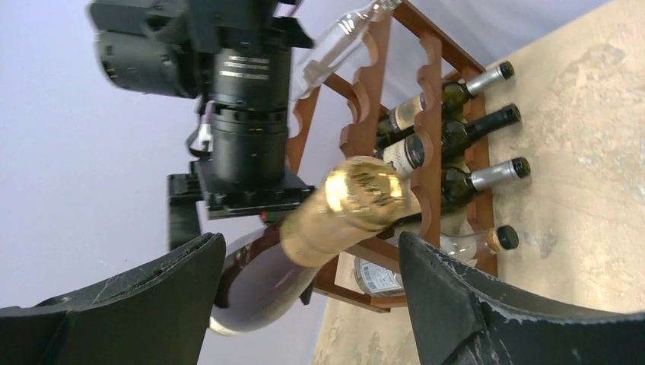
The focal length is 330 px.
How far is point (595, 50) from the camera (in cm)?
43.6
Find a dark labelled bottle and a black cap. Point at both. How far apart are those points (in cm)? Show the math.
Dark labelled bottle: at (395, 128), depth ≈ 64.7 cm
Black cap: at (506, 233), depth ≈ 37.3 cm
Offset in the image plane ≈ 18.3 cm
Depth offset = 64.7 - 37.3 = 27.4 cm
Total distance = √(offset in the image plane² + depth offset²) = √(18.3² + 27.4²) = 32.9 cm
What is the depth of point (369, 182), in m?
0.114
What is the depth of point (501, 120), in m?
0.477
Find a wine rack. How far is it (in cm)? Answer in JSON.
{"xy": [361, 91], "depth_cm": 39.7}
